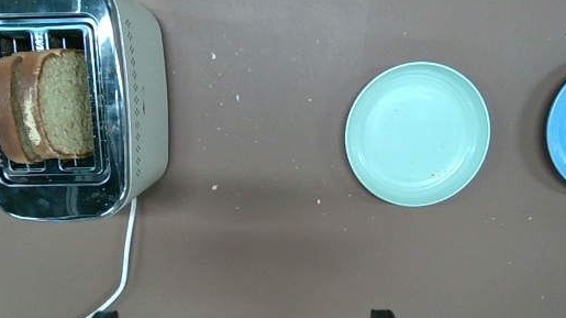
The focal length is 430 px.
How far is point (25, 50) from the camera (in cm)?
42.9
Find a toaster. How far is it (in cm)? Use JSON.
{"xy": [33, 9], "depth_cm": 40.5}
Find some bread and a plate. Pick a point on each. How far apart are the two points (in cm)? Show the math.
Bread: pixel (41, 100), depth ≈ 37.9 cm
Plate: pixel (417, 130), depth ≈ 59.6 cm
Offset in the image plane ≈ 41.0 cm
Depth offset = 59.6 - 37.9 = 21.7 cm
Total distance = √(offset in the image plane² + depth offset²) = √(41.0² + 21.7²) = 46.4 cm
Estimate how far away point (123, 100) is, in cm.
42.4
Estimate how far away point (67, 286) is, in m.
0.65
